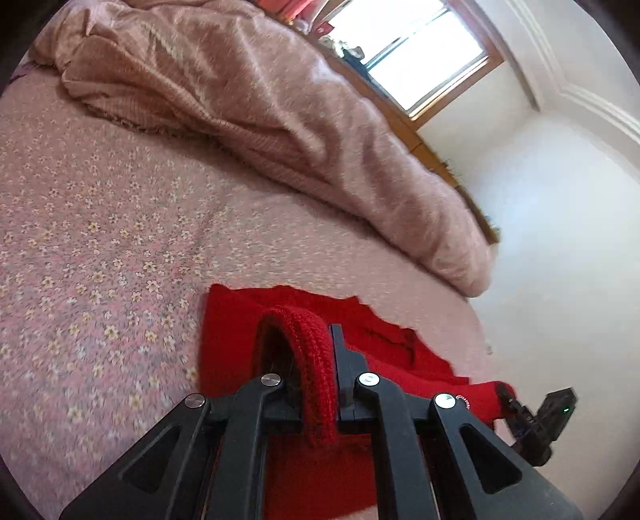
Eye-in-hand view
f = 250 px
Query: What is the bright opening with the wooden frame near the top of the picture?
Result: It is a window with daylight coming through it.
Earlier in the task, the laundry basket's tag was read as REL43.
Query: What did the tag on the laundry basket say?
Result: It said REL43.
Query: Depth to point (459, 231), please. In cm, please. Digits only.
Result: 59.9
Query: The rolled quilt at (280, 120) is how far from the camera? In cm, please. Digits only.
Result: 26.2
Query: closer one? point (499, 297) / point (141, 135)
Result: point (141, 135)
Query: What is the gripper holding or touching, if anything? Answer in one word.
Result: Cloth
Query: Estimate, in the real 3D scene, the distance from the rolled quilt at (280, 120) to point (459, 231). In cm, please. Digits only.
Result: 55.4
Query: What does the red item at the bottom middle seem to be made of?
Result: It seems to be made of soft fabric, perhaps terry cloth or knit.
